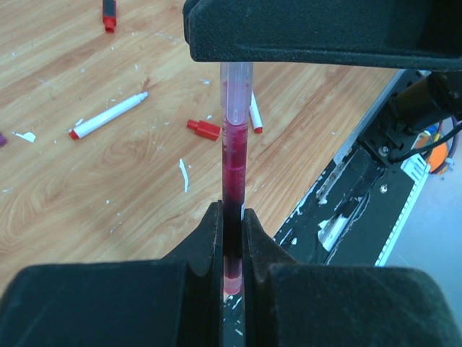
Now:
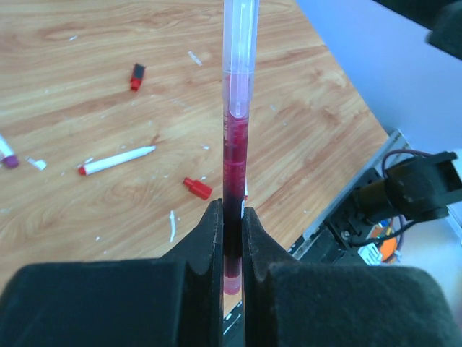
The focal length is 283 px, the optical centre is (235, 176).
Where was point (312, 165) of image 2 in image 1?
[335, 78]
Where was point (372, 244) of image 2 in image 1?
[418, 156]
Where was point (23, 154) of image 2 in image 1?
[8, 129]
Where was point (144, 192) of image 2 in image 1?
[146, 145]
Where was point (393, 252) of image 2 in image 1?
[444, 161]
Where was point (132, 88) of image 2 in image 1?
[107, 30]
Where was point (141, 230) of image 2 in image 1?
[151, 185]
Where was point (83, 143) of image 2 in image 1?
[68, 105]
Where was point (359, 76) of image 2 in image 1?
out of view
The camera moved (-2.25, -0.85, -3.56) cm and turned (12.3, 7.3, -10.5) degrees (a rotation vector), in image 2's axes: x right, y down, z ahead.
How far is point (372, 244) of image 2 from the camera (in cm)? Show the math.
Match in image 1: (418, 156)
Lens distortion: small
Without the rotation = (418, 156) rotated by (-12.3, -7.3, 10.5) degrees = (369, 245)
Disparity in x = 369 - 372 = -3 px, too small to triangulate
Depth by eye ≈ 46.6 cm
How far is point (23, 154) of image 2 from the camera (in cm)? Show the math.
Match in image 1: (8, 129)
Lens distortion: small
Without the rotation = (8, 129) rotated by (-12.3, -7.3, 10.5) degrees = (-41, 141)
Disparity in x = -41 - 23 = -64 px
Pixels from centre = -41 - 235 = -276 px
Depth = (focal length × move right - pixels from centre × move ahead) / disparity = (283 × (-2.25) - (-276) × (-3.56)) / (-64) = (-636.75 - 982.56) / (-64) = -1619.31 / (-64) = 25.3 cm
